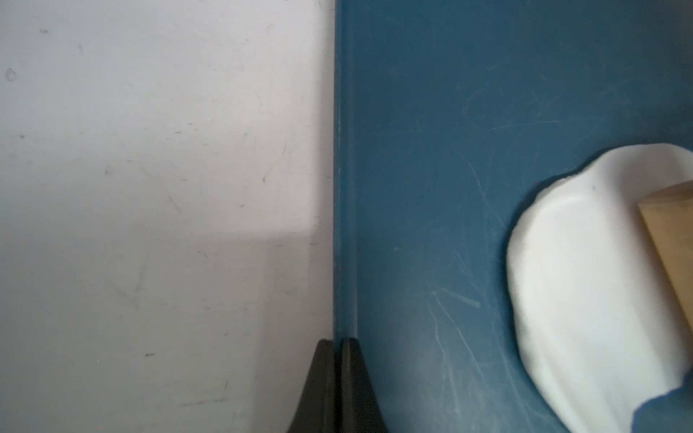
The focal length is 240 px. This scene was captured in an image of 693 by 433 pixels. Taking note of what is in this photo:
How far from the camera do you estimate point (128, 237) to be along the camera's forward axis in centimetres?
9.9

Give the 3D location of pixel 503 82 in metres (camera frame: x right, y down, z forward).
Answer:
(0.075, -0.056, 0.114)

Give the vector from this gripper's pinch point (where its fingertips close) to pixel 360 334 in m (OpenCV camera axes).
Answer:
(0.007, -0.004, 0.003)

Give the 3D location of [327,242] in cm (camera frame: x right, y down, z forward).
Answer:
(-0.6, 1.2, 10.5)

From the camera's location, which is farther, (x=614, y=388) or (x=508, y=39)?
(x=508, y=39)

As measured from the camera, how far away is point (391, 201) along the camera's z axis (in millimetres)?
104

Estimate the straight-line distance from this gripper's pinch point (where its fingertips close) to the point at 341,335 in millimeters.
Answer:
4

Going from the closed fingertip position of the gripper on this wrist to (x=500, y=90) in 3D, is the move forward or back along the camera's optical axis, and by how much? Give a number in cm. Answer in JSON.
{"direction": "forward", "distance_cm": 1.8}

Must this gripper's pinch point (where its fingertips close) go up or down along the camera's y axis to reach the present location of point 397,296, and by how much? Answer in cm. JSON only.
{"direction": "up", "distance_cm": 1.8}

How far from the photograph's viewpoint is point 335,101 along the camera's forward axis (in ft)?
0.363

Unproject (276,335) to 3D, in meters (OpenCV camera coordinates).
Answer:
(-0.027, 0.047, 0.099)

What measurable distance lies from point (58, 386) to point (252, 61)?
0.143 metres

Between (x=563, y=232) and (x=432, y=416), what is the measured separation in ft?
0.289

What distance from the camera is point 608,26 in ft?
0.400

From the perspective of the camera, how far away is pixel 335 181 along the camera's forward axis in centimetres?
10.6

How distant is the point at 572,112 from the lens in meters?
0.113

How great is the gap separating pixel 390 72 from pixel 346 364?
0.113 metres

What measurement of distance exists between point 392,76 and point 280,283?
0.326ft

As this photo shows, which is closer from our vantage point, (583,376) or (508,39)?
(583,376)

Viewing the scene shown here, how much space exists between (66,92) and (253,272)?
10.9 cm

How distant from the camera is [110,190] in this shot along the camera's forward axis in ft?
0.331

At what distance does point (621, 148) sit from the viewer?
11.0 centimetres

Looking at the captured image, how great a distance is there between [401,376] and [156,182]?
0.411 ft

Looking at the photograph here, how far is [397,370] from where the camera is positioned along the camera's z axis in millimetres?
97
